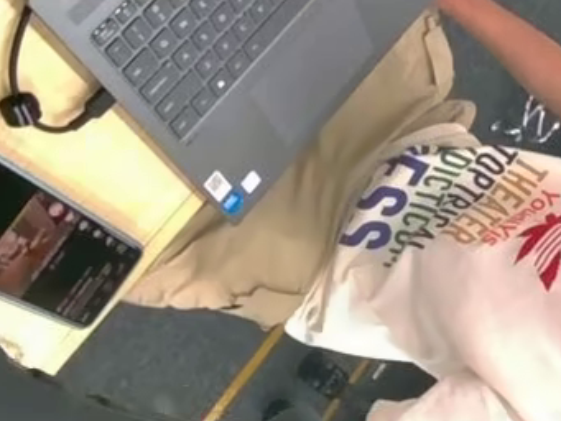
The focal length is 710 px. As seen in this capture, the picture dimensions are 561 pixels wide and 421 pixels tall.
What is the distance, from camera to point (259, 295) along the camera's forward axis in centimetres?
88.1

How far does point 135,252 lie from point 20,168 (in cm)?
12.0

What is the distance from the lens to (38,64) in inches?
17.69

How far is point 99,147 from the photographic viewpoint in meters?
0.50

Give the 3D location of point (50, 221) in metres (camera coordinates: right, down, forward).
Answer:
(-0.144, 0.009, 0.492)

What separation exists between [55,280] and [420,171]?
1.586ft

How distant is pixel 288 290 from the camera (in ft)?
2.95

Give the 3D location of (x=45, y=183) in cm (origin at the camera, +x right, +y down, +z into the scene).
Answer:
(-14.2, -1.5, 47.7)

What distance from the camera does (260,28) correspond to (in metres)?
0.56

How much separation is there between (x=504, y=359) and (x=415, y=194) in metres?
0.24

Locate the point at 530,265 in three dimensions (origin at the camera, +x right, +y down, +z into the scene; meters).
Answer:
(0.265, 0.057, 0.718)

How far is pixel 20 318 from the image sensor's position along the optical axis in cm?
51.1

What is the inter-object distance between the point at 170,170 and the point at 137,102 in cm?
7.0

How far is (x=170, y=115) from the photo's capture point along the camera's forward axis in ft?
1.72

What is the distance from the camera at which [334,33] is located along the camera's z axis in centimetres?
62.5

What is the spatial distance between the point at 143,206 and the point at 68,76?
117mm

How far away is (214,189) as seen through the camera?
58.5 cm

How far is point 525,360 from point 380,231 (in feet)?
0.85
